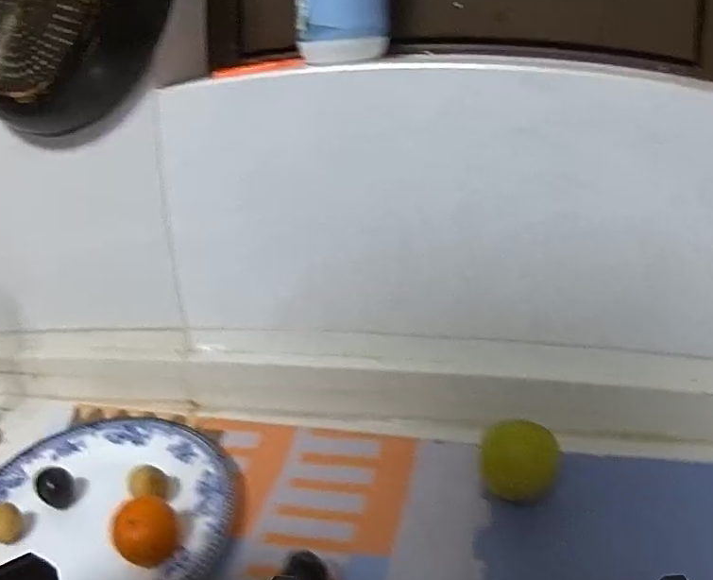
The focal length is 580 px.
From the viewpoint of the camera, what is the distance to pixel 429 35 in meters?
0.391

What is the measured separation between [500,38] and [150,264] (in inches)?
11.93

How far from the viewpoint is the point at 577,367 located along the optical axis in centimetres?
37.2

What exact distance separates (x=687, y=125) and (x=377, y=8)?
8.10 inches

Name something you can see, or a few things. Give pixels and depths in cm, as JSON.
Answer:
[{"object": "blue-and-white plate", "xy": [204, 474], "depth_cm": 35.8}]

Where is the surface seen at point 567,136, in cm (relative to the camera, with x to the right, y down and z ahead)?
(12.1, -9.7, 32.9)

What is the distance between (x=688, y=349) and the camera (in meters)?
0.352

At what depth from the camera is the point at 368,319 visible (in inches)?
16.13

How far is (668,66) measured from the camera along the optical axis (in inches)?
13.83

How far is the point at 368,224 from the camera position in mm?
383

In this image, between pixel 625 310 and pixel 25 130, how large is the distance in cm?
47.7

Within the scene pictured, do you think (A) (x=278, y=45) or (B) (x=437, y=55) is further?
(A) (x=278, y=45)

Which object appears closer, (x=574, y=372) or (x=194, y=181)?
(x=574, y=372)

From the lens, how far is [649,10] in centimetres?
34.1

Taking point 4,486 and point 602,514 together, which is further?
point 4,486

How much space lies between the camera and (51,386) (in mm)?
497

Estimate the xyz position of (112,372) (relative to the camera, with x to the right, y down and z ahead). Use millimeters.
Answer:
(-212, 60, 470)

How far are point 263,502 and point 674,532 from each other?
25.2 centimetres
